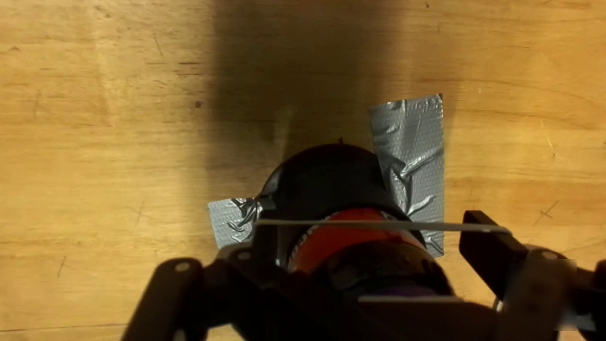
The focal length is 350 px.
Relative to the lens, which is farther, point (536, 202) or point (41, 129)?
point (536, 202)

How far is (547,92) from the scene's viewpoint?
23.1cm

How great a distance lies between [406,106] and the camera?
22.5 cm

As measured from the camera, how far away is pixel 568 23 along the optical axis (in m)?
0.22

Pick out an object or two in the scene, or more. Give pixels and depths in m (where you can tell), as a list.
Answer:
- band (359, 223)
- cup (378, 259): 0.130 m

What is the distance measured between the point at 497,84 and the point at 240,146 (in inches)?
6.75

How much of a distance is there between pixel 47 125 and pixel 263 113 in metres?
0.13

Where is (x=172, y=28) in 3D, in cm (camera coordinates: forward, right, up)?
(19.6, -7.4, 8.1)

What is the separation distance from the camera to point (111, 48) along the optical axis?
7.75 inches

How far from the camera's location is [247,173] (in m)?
0.23

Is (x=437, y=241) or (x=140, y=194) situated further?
(x=437, y=241)

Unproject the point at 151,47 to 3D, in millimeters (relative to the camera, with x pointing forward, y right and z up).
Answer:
(198, -87, 71)

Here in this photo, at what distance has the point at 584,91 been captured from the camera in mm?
234

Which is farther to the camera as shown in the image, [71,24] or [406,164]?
[406,164]

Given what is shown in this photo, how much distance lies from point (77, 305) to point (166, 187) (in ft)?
0.38

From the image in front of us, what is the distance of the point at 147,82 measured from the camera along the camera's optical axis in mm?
205

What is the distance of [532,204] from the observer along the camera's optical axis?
26.2cm

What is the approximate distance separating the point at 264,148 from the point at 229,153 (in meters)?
0.02
